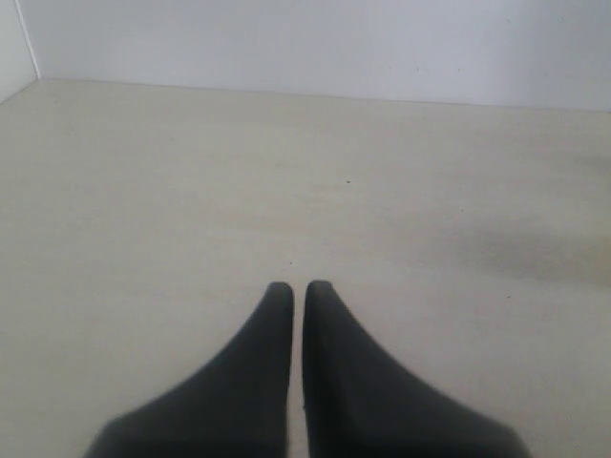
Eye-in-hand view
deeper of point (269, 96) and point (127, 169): point (269, 96)
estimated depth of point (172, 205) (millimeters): 457
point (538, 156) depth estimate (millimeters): 544
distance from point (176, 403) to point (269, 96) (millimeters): 650
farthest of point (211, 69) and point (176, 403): point (211, 69)
